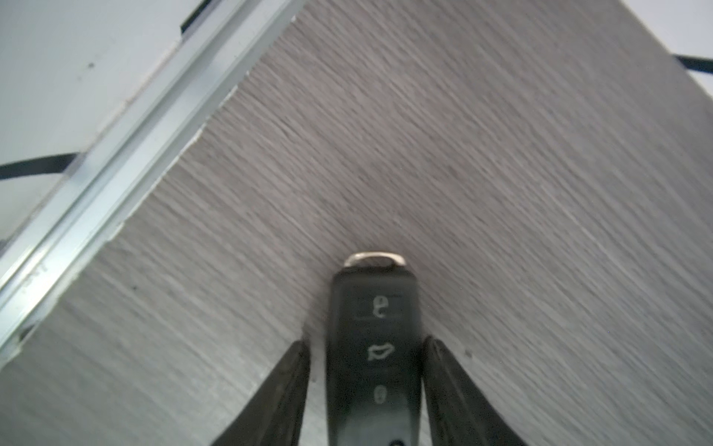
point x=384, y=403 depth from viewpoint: 3.1 inches
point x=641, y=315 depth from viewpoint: 4.4 inches
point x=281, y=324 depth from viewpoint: 3.8 inches
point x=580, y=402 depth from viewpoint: 4.3 inches
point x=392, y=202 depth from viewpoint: 4.1 inches
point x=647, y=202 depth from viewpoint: 4.5 inches
